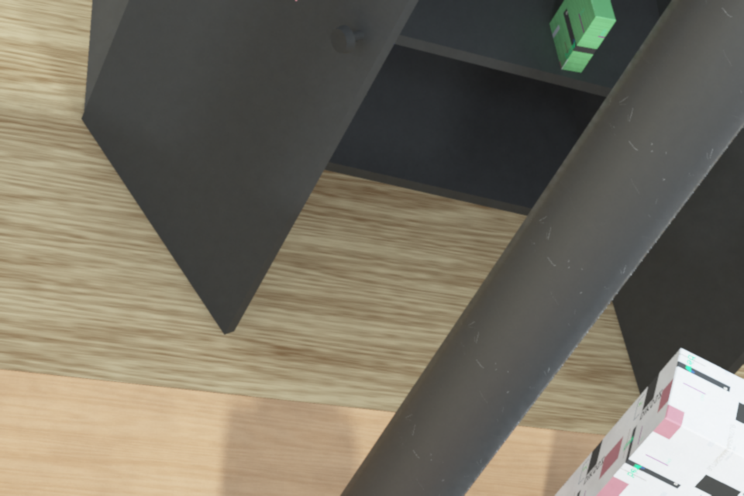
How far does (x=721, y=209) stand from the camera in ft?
7.441

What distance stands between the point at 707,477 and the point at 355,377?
0.990m

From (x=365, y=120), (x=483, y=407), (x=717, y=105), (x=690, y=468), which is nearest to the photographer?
(x=717, y=105)

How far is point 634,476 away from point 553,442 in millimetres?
188

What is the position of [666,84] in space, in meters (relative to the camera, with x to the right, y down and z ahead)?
(0.126, -0.069, 0.839)

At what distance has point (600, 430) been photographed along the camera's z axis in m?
2.343

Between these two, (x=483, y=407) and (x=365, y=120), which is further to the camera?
(x=365, y=120)

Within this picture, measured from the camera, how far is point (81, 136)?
91.38 inches

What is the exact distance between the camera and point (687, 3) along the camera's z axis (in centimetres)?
82.2

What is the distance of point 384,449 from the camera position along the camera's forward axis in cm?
106.6

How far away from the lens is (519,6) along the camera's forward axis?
2368 mm

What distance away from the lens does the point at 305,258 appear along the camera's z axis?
2.335 m

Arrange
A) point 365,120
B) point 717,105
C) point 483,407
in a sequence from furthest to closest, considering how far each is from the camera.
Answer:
point 365,120 > point 483,407 > point 717,105

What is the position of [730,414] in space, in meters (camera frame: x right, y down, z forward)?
(0.235, 0.109, 1.288)

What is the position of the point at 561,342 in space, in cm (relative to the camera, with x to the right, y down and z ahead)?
(9.2, 4.6, 95.9)

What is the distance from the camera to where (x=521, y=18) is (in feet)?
7.729

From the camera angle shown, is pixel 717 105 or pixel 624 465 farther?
pixel 624 465

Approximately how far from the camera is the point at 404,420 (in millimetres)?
1045

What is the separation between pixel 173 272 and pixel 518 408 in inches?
50.45

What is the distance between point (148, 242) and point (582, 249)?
4.581 feet

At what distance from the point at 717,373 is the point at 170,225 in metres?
1.047

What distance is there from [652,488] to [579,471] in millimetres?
105

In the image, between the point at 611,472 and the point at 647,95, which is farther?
the point at 611,472
